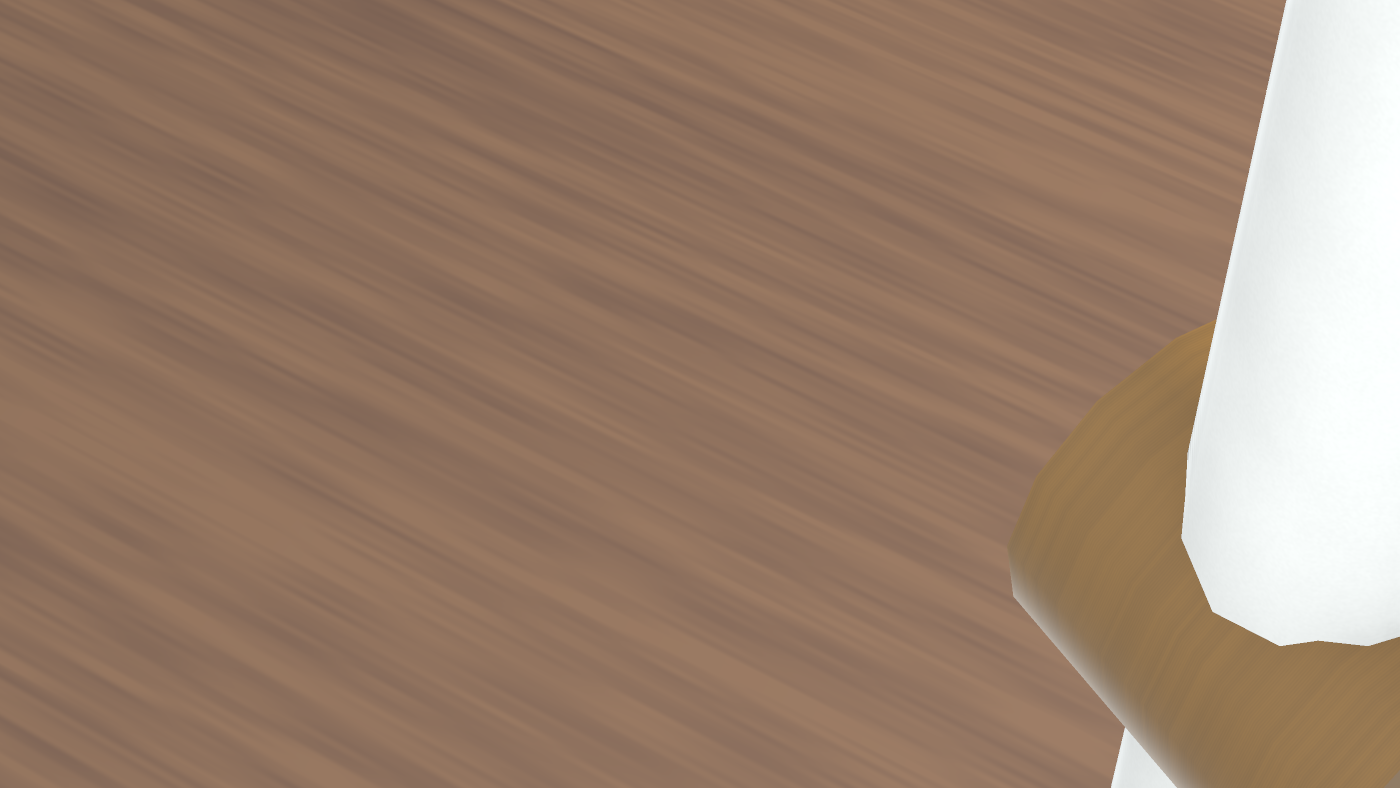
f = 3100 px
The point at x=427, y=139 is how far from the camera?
82.4 centimetres
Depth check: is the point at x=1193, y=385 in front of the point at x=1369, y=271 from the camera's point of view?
nope
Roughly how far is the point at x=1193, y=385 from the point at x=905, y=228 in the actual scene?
29.8 centimetres
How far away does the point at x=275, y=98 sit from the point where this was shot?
83.2 centimetres
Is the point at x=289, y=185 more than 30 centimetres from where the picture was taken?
yep
